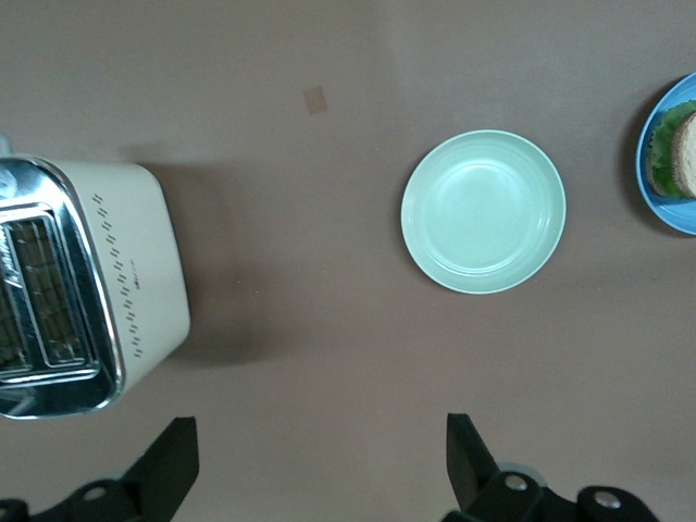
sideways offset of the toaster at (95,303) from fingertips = Left: 227 millimetres
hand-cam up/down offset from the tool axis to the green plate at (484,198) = Up: 114 millimetres
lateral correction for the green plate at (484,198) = Right: 175 millimetres
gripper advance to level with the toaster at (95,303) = 223 millimetres
